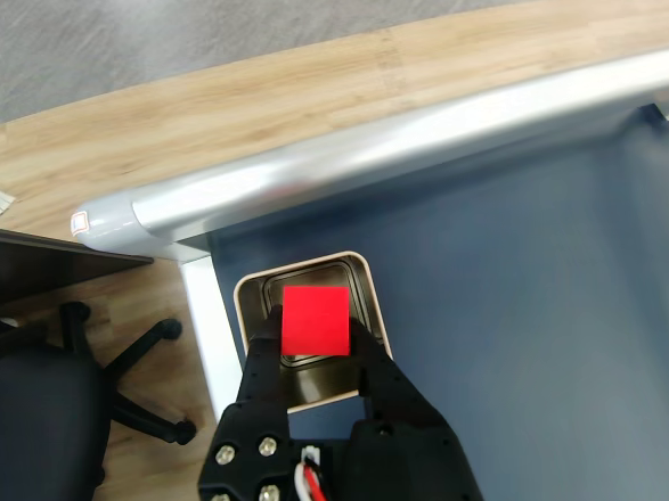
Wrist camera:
**Question:** Is there an office chair in view? Write 1 for yes and 0 for no.
**Answer:** 1

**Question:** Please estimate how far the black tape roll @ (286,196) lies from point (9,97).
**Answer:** black tape roll not visible

**Question:** Locate the red cube with one point.
**Answer:** (316,320)

